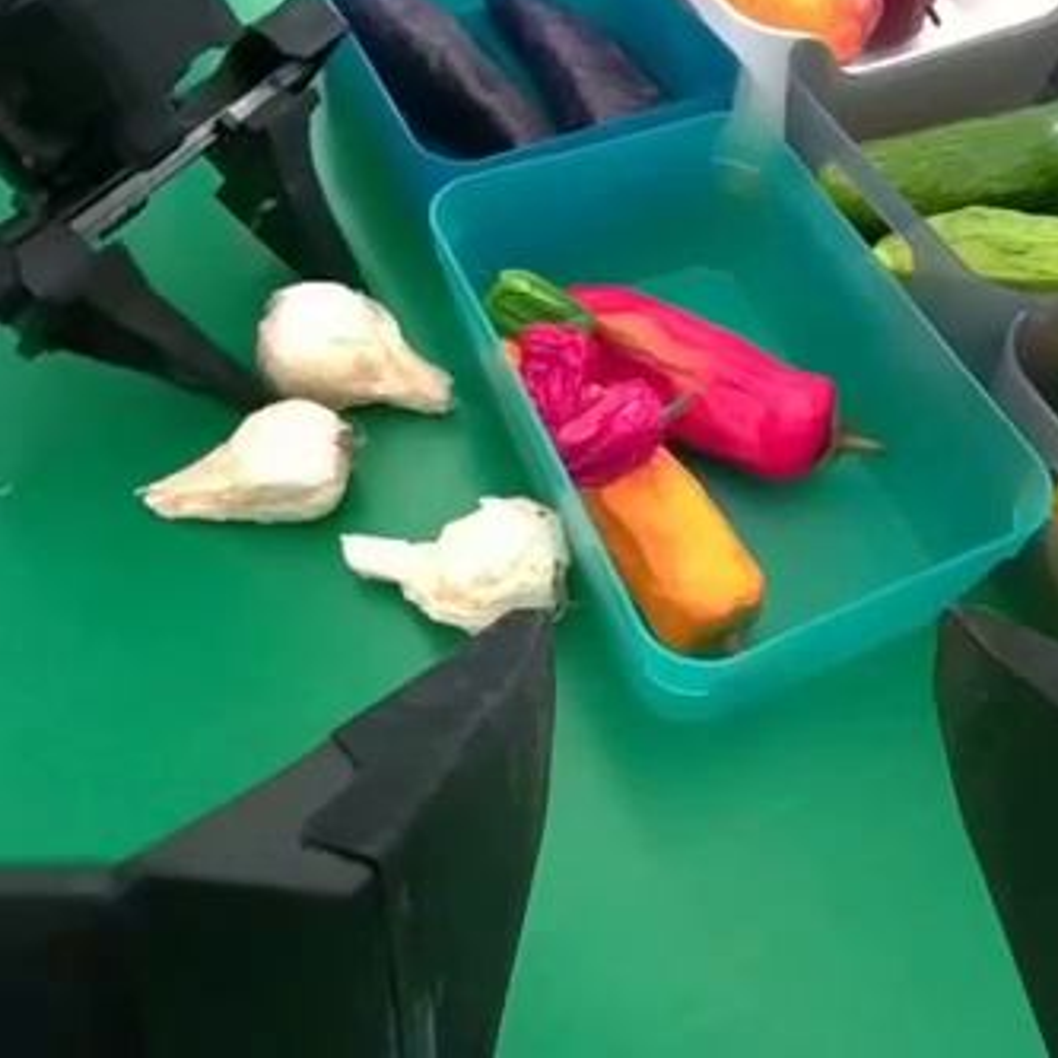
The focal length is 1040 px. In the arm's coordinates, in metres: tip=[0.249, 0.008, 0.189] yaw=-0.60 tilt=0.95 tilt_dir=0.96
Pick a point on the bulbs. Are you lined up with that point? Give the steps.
Bulbs: at (262, 462)
Spot straight below the gripper: (678, 971)
Offset right in the picture ≈ -0.129 m
Offset up in the picture ≈ 0.139 m
Picture right, in the arm's axes = (cos(yaw), sin(yaw)) = (cos(-0.60), sin(-0.60)) = (0.825, -0.565)
Picture up, in the arm's axes = (-sin(yaw), cos(yaw)) = (0.565, 0.825)
Move = offset right × picture right + offset up × picture up = -0.129 × (0.825, -0.565) + 0.139 × (0.565, 0.825) = (-0.028, 0.188) m
New position = tip + move = (0.249, 0.008) + (-0.028, 0.188) = (0.221, 0.196) m
Length of the move = √((-0.028)² + 0.188²) = 0.190 m
Lined up (within 0.02 m)? 0.190 ≥ 0.02, so no
